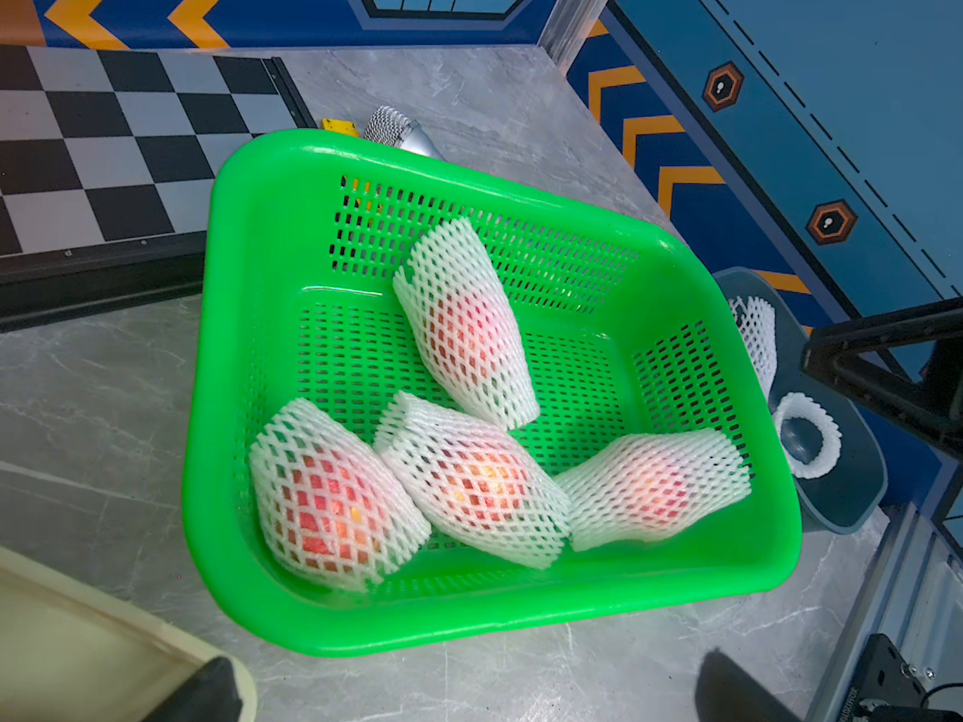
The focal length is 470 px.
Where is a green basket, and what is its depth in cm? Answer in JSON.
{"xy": [324, 203], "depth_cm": 29.7}
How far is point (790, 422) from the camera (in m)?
0.390
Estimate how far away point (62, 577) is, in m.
0.166
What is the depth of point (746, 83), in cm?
54.3
